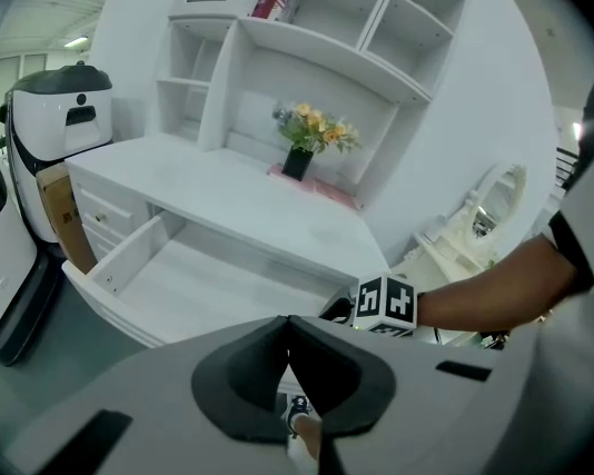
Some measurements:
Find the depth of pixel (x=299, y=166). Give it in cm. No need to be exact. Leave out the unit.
64
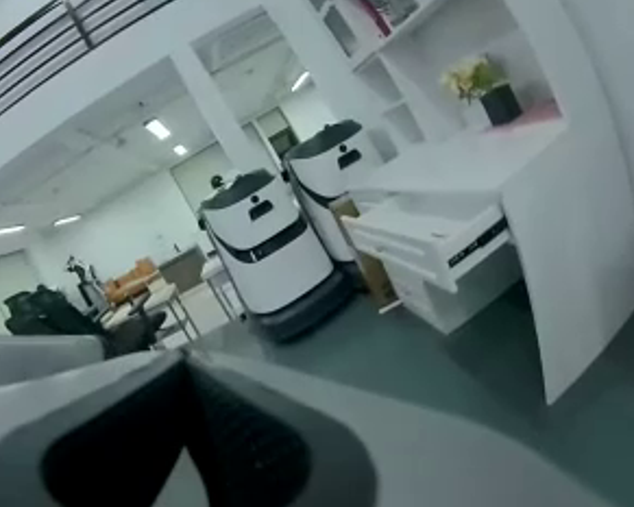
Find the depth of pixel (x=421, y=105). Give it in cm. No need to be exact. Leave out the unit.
151
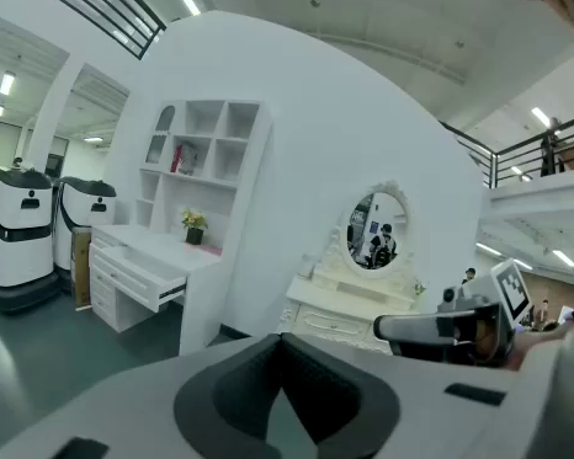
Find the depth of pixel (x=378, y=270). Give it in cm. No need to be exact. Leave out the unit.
131
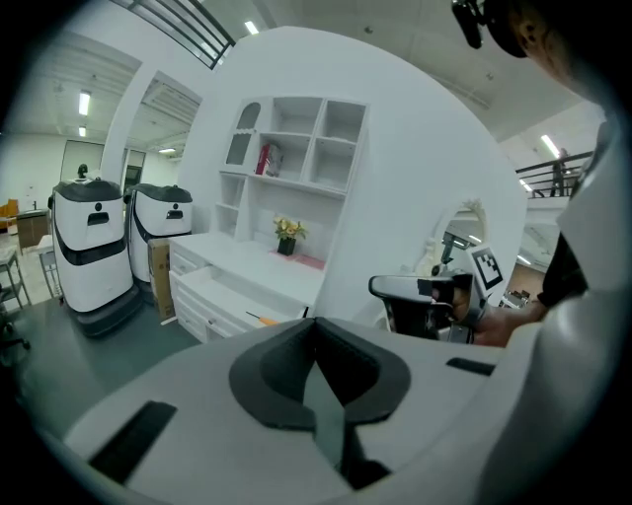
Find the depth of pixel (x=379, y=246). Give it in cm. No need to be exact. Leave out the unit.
110
